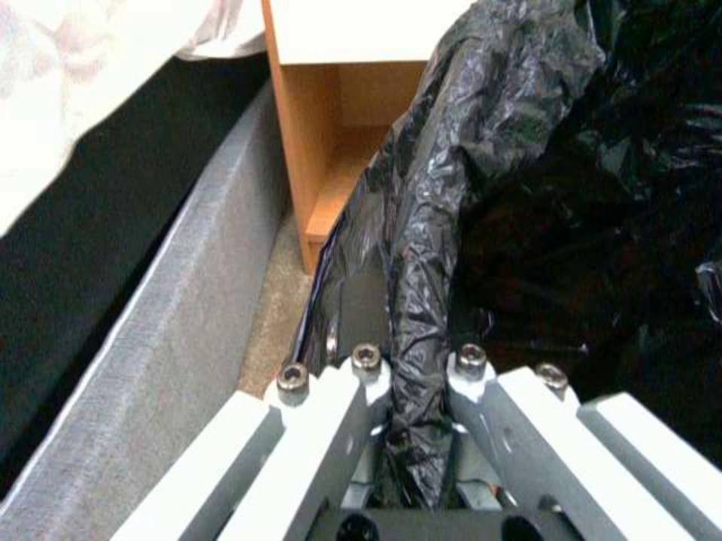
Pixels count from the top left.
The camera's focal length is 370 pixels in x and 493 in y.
depth at the spot at pixel (150, 70):
0.305 metres.
the crinkly black bag at pixel (482, 151) observed depth:
0.122 metres.
the spot at pixel (289, 447) vs the spot at pixel (422, 105) closest:
The spot at pixel (289, 447).
the spot at pixel (183, 439) depth estimate:
0.400 metres.
the spot at pixel (134, 193) range from camera:
0.378 metres.
the spot at pixel (664, 371) observed depth:
0.201 metres.
the spot at pixel (637, 358) depth value:
0.207 metres.
the spot at pixel (422, 105) / the crinkly black bag at pixel (482, 151) distance:
0.033 metres.
